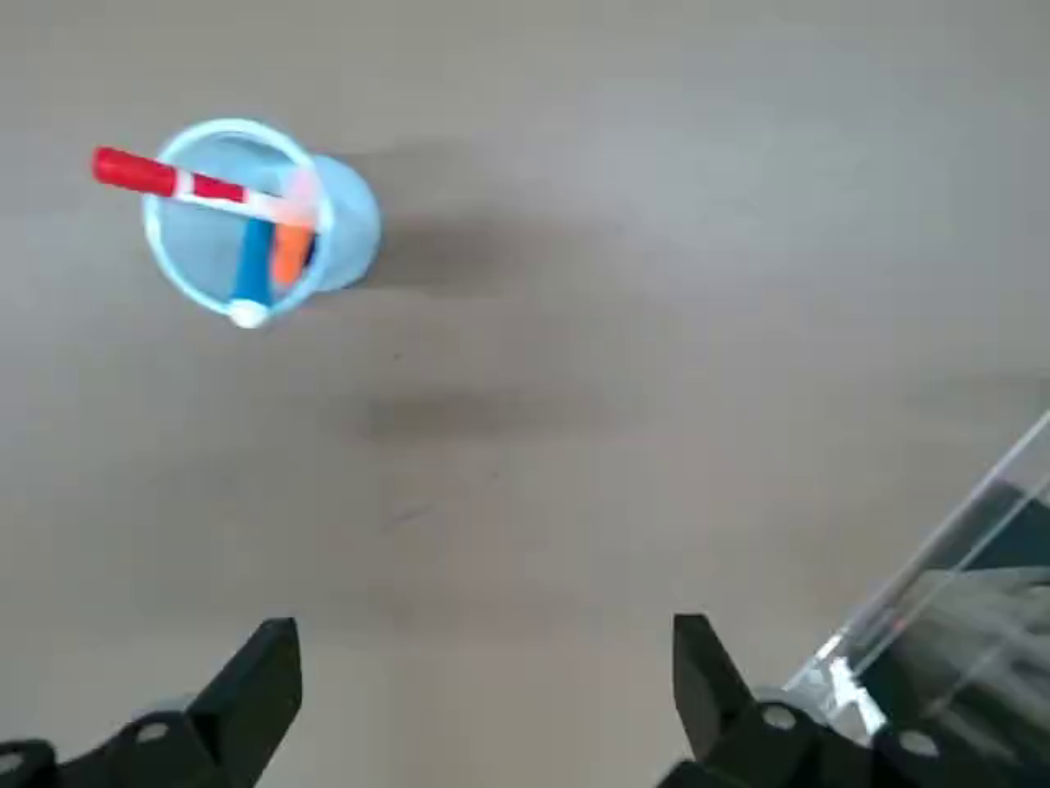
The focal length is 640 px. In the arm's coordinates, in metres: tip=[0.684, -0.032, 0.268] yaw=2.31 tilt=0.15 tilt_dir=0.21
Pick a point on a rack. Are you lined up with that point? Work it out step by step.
Rack: pixel (954, 558)
Going straight down, the gripper lands at: (545, 383)
Gap right in the image: about 0.261 m
Gap up in the image: about -0.110 m
Image right, in the arm's axes = (cos(yaw), sin(yaw)) = (cos(2.31), sin(2.31)) = (-0.674, 0.739)
Image up, in the arm's axes = (-sin(yaw), cos(yaw)) = (-0.739, -0.674)
Move = gap right * image right + gap up * image up = 0.261 * (-0.674, 0.739) + (-0.110) * (-0.739, -0.674) = (-0.095, 0.267) m
New position = tip + move = (0.684, -0.032) + (-0.095, 0.267) = (0.589, 0.235) m
Length of the move = sqrt((-0.095)^2 + 0.267^2) = 0.283 m
Lined up (within 0.02 m)? 0.283 >= 0.02, so no
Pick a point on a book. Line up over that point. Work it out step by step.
Book: pixel (985, 611)
Going straight down, the gripper lands at: (545, 383)
Gap right in the image: about 0.262 m
Gap up in the image: about -0.125 m
Image right, in the arm's axes = (cos(yaw), sin(yaw)) = (cos(2.31), sin(2.31)) = (-0.674, 0.739)
Image up, in the arm's axes = (-sin(yaw), cos(yaw)) = (-0.739, -0.674)
Move = gap right * image right + gap up * image up = 0.262 * (-0.674, 0.739) + (-0.125) * (-0.739, -0.674) = (-0.084, 0.278) m
New position = tip + move = (0.684, -0.032) + (-0.084, 0.278) = (0.600, 0.246) m
Length of the move = sqrt((-0.084)^2 + 0.278^2) = 0.290 m
Lined up already (within 0.02 m)? 0.290 >= 0.02, so no
